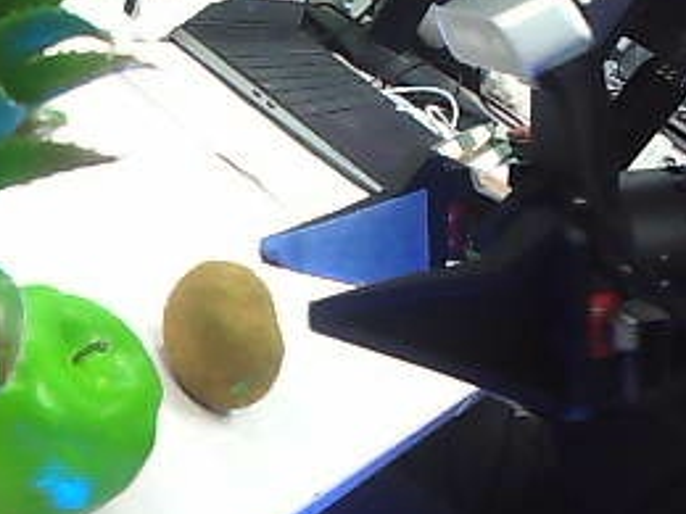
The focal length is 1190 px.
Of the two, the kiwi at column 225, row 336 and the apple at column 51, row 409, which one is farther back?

The kiwi

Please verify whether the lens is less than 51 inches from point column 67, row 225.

Yes

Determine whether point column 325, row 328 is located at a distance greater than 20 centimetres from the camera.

Yes

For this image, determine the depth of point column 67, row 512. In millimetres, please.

392 millimetres

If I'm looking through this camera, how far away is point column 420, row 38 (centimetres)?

169.5 centimetres

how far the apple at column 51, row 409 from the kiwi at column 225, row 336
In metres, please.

0.168 metres

